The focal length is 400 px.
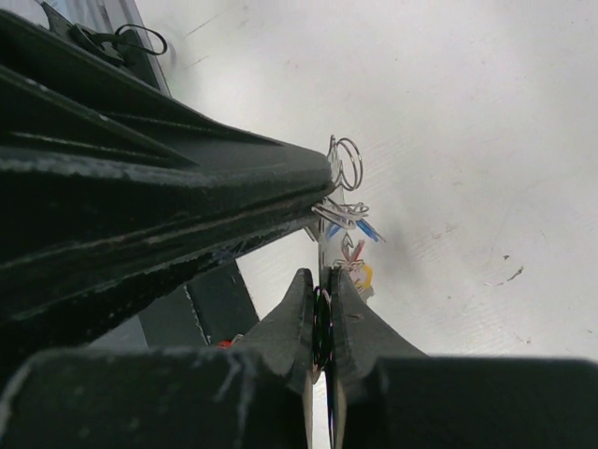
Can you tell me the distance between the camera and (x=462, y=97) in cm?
37.0

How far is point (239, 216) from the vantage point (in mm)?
78

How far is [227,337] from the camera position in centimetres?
40.7

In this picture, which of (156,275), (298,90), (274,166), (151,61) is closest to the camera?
(156,275)

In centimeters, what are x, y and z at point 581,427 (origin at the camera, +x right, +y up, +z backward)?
(2.1, -1.5, -2.8)

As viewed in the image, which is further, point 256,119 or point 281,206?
point 256,119

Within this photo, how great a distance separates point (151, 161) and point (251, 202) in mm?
19

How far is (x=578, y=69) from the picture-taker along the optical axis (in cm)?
34.0

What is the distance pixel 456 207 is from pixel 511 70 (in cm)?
13.8

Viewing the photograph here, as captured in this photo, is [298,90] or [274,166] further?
[298,90]

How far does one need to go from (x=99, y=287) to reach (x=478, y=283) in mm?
338

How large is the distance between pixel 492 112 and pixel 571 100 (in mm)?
66

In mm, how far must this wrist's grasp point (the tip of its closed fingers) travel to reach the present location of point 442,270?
236

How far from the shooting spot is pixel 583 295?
31.2 cm

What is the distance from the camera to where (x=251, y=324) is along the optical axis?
1.319 feet

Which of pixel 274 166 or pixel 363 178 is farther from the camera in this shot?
pixel 363 178

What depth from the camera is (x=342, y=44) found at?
41.9cm

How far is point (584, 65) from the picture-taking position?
0.339 meters

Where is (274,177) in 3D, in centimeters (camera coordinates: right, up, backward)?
(-0.5, 1.0, -8.4)

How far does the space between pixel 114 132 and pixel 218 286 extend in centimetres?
36.0

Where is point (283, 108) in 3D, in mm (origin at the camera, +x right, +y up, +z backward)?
(-16, 122, -429)

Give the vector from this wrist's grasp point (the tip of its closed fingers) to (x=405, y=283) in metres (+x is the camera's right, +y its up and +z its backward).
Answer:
(0.088, -0.035, -0.211)

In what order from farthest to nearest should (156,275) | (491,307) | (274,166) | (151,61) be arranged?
1. (151,61)
2. (491,307)
3. (274,166)
4. (156,275)

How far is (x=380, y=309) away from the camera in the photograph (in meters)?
0.363

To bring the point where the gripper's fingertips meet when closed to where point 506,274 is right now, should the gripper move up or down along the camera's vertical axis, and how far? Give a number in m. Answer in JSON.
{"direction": "down", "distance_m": 0.024}

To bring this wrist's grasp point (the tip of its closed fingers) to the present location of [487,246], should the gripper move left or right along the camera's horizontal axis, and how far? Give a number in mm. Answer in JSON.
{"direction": "right", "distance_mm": 156}
